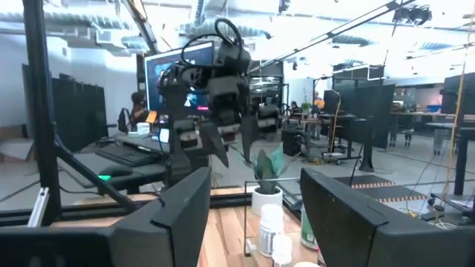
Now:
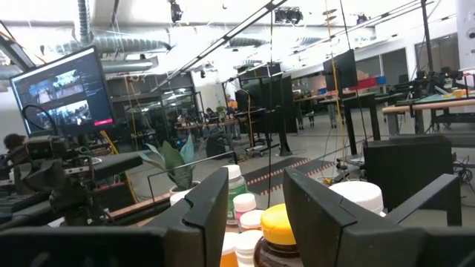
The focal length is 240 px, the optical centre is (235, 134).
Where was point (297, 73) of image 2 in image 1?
[404, 81]
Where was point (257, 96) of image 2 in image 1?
[349, 100]
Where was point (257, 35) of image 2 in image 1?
[366, 33]
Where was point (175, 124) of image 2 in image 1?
[257, 110]
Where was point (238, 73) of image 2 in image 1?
[333, 71]
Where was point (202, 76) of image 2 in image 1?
[294, 68]
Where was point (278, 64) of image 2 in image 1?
[382, 67]
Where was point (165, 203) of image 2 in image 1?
[245, 198]
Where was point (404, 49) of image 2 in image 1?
out of view
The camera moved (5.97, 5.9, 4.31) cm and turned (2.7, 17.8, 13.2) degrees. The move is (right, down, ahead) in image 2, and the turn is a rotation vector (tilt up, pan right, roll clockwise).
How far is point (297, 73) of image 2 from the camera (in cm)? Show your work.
Same point in image 1: (404, 81)
Lens distortion: small
With the camera's turn undone = (404, 81) rotated by (-2.7, -17.8, -13.2) degrees = (297, 75)
Shift in y = 75 - 73 = 2 px, too small to triangulate
Depth ≈ 542.9 cm
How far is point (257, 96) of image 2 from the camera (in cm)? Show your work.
Same point in image 1: (349, 100)
Lens distortion: small
With the camera's turn undone = (349, 100) rotated by (-2.7, -17.8, -13.2) degrees = (259, 99)
Shift in y = 99 - 96 = 3 px, too small to triangulate
Depth ≈ 487.0 cm
